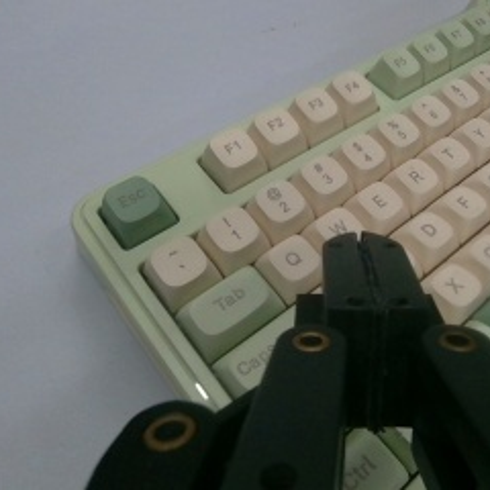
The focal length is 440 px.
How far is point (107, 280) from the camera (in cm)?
13.3
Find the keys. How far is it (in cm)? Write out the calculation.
Location: (411, 205)
Endpoints: (402, 166), (429, 199)
Apparent size = sqrt((429 - 402)**2 + (199 - 166)**2) = 43 px
True size ~ 1.6 cm
Distance from the camera = focal length * true size / apparent size = 440 * 1.6 / 43 = 16.4 cm
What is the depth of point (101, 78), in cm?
22.8
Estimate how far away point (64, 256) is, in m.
0.167
